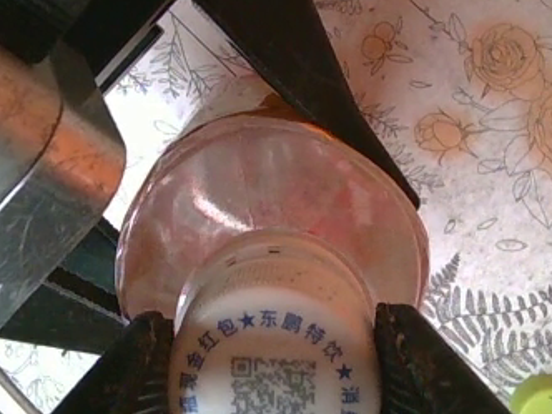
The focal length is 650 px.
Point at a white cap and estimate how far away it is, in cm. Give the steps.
Pixel: (276, 391)
Edge pixels: (172, 364), (376, 364)
Apparent span = 376 − 172 = 204 px
Actual span ≈ 2.8 cm
Distance from the camera = focal length × actual span ÷ apparent span = 650 × 2.8 ÷ 204 = 8.9 cm
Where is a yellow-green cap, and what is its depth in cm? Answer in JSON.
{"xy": [549, 404], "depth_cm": 26.1}
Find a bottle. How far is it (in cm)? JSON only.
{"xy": [265, 235], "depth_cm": 10.3}
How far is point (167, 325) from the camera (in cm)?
9.0
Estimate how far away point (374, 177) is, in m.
0.129
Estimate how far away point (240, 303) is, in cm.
8.7
